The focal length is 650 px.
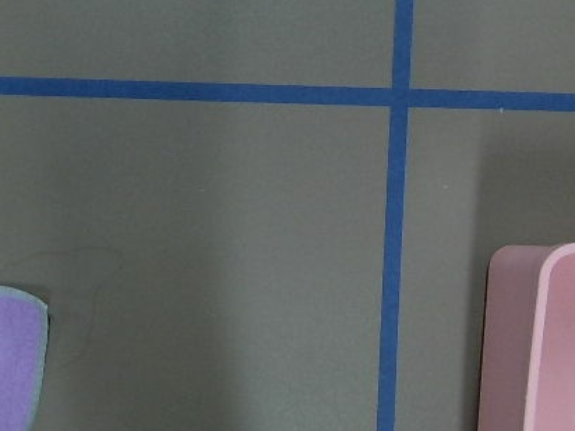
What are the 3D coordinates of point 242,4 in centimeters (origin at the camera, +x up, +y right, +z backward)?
(11.7, -2.5, -36.2)

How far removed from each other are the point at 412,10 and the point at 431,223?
0.390 ft

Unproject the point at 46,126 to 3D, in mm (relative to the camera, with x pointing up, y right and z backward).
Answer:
(50, -135, -366)

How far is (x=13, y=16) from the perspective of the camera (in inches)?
14.35

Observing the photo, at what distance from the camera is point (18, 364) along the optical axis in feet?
1.206

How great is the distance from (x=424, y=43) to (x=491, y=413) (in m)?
0.203

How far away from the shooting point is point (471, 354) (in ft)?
1.199

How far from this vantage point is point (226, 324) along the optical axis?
36.8 centimetres

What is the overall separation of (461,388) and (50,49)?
11.84 inches

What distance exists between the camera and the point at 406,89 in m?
0.361

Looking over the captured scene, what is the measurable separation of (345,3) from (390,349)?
0.196 meters

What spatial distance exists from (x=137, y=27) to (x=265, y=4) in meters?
0.073

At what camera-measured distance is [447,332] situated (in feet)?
1.198

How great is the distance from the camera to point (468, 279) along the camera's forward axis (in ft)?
1.195

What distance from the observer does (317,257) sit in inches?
14.39

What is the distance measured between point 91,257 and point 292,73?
0.154 meters

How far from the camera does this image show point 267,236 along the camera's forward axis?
0.366 m

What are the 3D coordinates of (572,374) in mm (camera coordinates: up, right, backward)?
(-91, 162, -363)
